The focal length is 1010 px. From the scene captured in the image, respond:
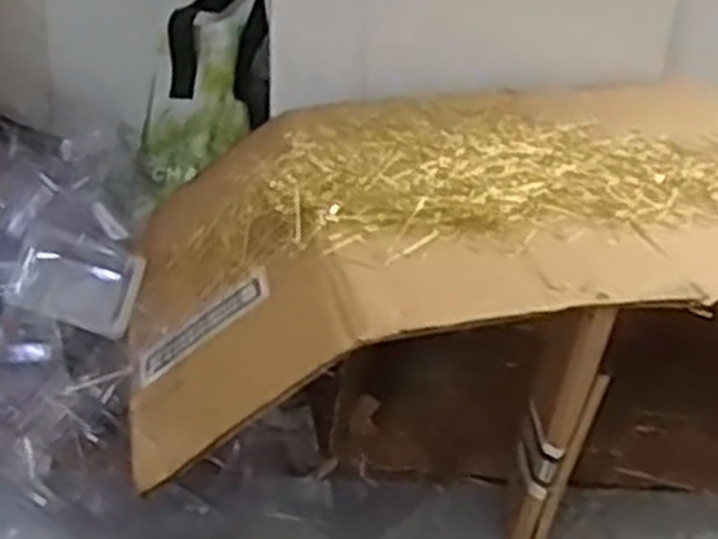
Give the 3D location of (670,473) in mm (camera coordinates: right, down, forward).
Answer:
(227, 153, 801)

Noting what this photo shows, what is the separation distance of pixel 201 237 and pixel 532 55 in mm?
354

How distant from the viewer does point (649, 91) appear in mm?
949

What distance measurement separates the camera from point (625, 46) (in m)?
0.94

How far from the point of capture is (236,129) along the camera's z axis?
96.0cm

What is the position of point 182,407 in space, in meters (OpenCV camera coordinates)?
(-0.114, 0.089, 0.646)

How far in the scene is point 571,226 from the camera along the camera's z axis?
69.1 cm

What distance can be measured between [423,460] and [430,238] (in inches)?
9.70

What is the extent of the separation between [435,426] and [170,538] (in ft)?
0.87

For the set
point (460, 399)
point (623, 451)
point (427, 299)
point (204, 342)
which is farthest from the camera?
point (460, 399)

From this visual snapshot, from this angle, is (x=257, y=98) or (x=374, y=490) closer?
(x=374, y=490)

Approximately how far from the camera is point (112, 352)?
0.75m

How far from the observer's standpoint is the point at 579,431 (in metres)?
0.66

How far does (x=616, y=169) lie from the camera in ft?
2.53

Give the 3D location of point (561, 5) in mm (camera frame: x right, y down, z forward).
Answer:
(171, -228, 936)

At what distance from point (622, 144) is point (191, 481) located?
412 mm

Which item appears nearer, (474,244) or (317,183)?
(474,244)

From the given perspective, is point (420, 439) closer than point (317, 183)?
No

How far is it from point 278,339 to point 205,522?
6.93 inches

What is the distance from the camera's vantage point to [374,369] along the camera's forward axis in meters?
0.86

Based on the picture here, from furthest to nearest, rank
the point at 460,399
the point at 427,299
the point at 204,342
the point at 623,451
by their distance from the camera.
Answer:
the point at 460,399
the point at 623,451
the point at 204,342
the point at 427,299

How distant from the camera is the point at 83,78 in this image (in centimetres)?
103.4

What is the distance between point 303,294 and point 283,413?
0.561ft
